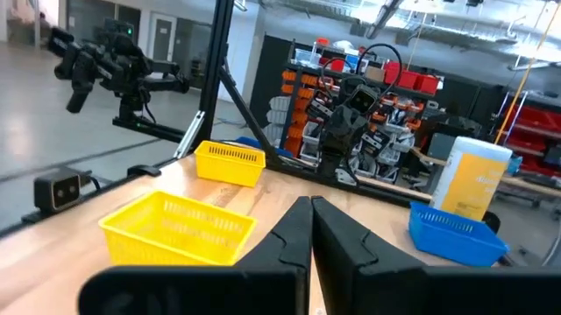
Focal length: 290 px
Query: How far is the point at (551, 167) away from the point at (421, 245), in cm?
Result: Approximately 438.7 cm.
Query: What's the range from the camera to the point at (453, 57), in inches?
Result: Approximately 161.3 in.
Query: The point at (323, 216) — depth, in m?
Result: Approximately 0.085 m.
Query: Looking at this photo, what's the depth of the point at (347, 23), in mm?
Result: Approximately 4233 mm.
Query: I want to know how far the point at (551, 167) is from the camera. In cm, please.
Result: Approximately 355.1 cm.
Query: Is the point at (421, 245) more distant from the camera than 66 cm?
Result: No.
